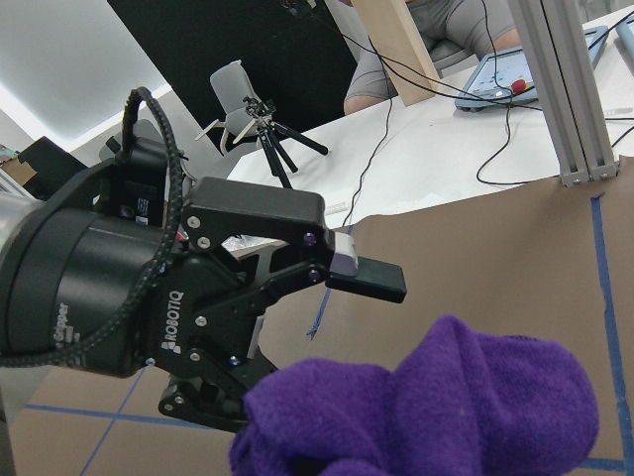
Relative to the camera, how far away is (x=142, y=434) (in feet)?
2.536

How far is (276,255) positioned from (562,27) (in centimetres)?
45.4

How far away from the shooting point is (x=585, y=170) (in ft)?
2.004

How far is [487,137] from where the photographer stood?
1.016 m

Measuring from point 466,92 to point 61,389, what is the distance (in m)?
1.188

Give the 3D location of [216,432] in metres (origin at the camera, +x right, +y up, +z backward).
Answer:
(-0.152, -0.292, -0.682)

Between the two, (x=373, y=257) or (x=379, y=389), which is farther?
(x=373, y=257)

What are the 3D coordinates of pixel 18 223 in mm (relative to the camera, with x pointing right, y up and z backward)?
(-135, 6, -206)

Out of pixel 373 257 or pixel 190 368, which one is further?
pixel 373 257

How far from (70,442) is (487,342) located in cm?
94.5

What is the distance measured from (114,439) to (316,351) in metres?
0.420

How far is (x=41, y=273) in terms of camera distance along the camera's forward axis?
0.199 metres

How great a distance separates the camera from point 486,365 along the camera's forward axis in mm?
175

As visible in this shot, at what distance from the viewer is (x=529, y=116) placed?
0.985m

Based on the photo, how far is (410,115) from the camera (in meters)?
1.278

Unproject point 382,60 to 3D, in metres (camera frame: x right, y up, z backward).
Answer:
(0.177, 0.480, -1.253)

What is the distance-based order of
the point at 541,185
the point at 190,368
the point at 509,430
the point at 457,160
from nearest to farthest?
the point at 509,430 → the point at 190,368 → the point at 541,185 → the point at 457,160

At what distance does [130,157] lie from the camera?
0.793ft

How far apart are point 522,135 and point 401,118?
408mm

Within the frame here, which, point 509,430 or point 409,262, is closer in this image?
point 509,430

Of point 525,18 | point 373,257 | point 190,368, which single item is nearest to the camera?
point 190,368

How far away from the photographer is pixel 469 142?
1038mm

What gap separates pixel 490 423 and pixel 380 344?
48.2 cm
